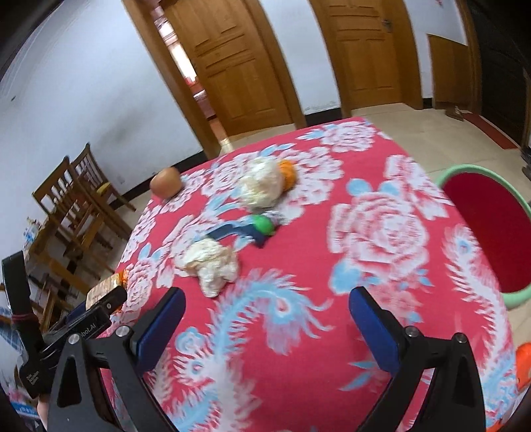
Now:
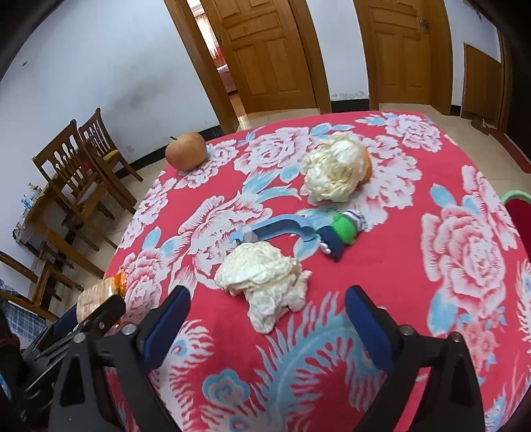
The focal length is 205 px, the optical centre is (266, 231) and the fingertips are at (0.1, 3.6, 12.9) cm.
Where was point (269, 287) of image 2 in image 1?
[208, 263]
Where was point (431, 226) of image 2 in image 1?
[340, 212]
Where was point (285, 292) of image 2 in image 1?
[219, 267]
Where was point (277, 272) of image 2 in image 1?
[212, 253]
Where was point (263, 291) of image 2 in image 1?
[205, 266]
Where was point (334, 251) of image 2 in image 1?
[257, 240]
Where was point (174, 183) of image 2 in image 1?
[159, 209]
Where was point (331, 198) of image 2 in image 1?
[257, 205]
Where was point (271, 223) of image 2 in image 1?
[218, 228]
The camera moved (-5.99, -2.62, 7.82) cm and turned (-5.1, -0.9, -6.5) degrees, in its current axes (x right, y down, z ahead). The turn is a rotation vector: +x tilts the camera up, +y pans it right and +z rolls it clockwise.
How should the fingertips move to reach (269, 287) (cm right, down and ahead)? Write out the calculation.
Same point in image 1: (208, 263)
Lens distortion: too large to triangulate
Depth ≈ 12.3 cm
Right of the camera = (x - centre x) * depth / focal length = (269 - 266) * 12.3 / 205 = 0.2 cm
Down from the camera = (y - centre y) * depth / focal length = (287 - 231) * 12.3 / 205 = 3.4 cm
From the fingertips = (right, down, depth) - fingertips = (0.2, 3.4, 12.3) - (0.1, 3.6, 12.9) = (0.1, -0.2, -0.6) cm
Between the fingers? yes
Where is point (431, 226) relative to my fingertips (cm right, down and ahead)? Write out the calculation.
Same point in image 1: (340, 212)
Lens distortion: too large to triangulate
Depth ≈ 14.3 cm
Right of the camera ≈ 15.2 cm
Down from the camera ≈ -0.4 cm
From the fingertips = (right, down, depth) - fingertips = (15.2, -0.4, 14.3) - (0.1, 3.6, 12.9) = (15.1, -4.0, 1.4) cm
Between the fingers? no
